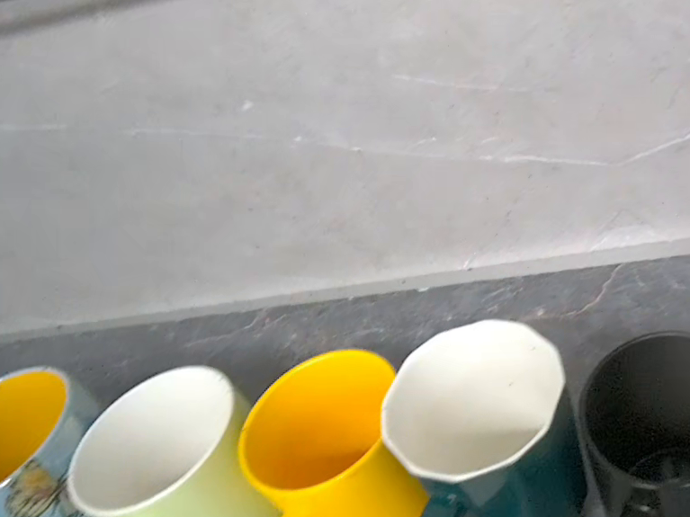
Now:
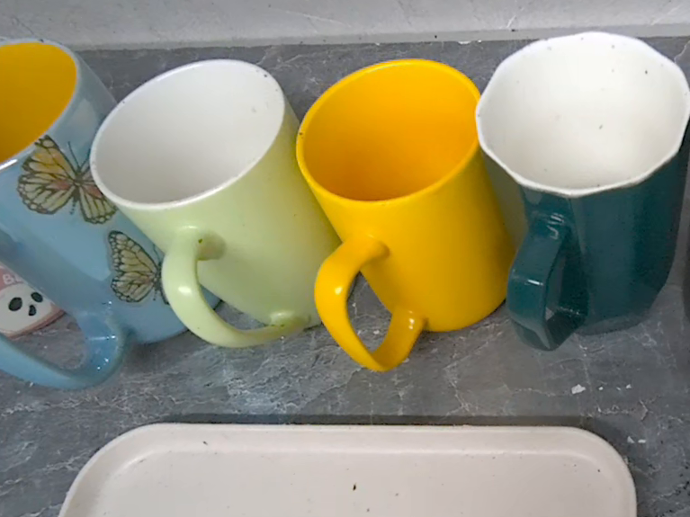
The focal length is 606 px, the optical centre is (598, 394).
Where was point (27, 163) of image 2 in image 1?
[14, 483]
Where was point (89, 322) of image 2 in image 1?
out of view
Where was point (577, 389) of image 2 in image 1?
out of view
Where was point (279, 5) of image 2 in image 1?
[270, 273]
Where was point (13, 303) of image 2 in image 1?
out of view
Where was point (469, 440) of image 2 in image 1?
out of view
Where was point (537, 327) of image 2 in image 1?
out of view
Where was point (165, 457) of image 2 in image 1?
out of view
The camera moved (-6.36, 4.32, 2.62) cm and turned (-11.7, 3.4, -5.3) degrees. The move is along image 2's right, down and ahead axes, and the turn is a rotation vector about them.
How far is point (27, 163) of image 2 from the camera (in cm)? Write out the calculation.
Same point in image 1: (14, 483)
Lens distortion: small, but non-square pixels can throw off triangulation
Estimated depth ~ 24.1 cm
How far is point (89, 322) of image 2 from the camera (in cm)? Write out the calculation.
Same point in image 1: out of view, so can't triangulate
Estimated depth ~ 30.1 cm
